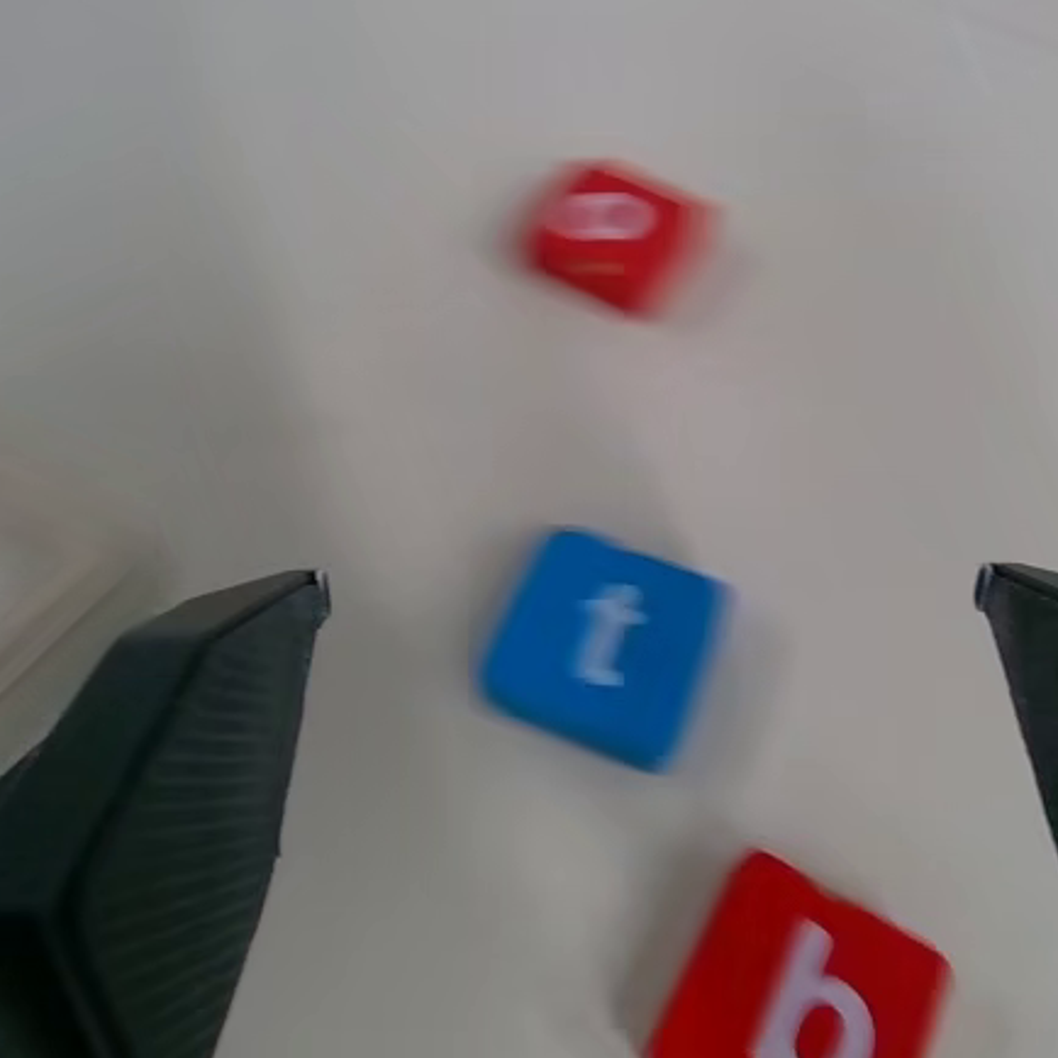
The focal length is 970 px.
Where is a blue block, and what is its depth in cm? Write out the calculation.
Location: (600, 654)
Edge pixels: (509, 604), (698, 683)
Size in pixels = √((698 − 509)² + (683 − 604)²) = 205 px
Actual size ≈ 3.1 cm
Distance from the camera = focal length × actual size / size in pixels = 970 × 3.1 / 205 = 14.7 cm
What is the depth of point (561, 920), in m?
0.128
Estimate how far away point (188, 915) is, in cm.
6.9
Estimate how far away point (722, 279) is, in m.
0.200
